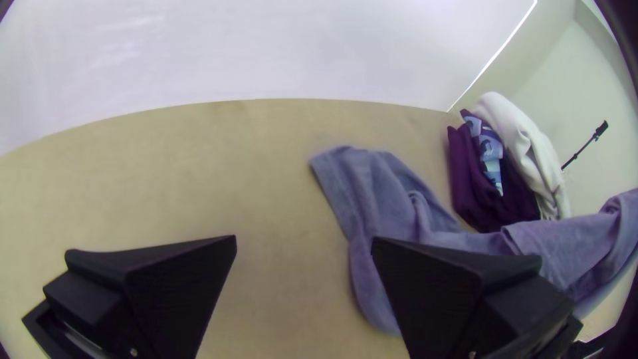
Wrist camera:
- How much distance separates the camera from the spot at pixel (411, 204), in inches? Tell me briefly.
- Relative to the camera, the spot at pixel (411, 204) sits at a depth of 8.1 in.
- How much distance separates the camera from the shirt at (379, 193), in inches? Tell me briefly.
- Relative to the camera, the shirt at (379, 193) sits at a depth of 8.1 in.
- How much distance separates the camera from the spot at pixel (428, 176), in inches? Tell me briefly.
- Relative to the camera, the spot at pixel (428, 176) sits at a depth of 11.2 in.
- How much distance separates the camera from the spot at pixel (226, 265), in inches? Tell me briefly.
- Relative to the camera, the spot at pixel (226, 265) sits at a depth of 3.8 in.
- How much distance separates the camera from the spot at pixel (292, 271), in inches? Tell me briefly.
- Relative to the camera, the spot at pixel (292, 271) sits at a depth of 6.2 in.
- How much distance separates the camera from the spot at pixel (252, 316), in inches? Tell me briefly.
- Relative to the camera, the spot at pixel (252, 316) sits at a depth of 5.1 in.
